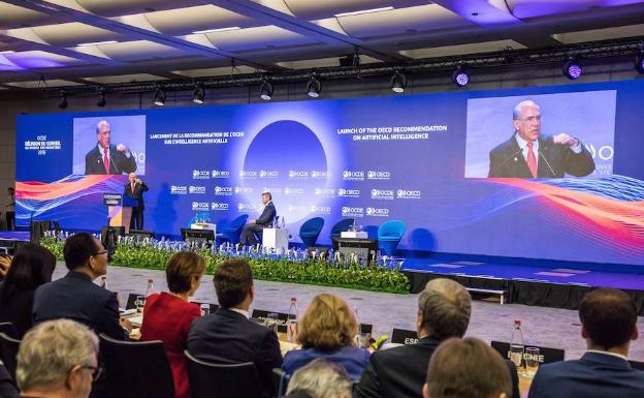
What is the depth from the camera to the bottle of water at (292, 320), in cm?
355.5
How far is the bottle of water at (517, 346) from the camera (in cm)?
306.1
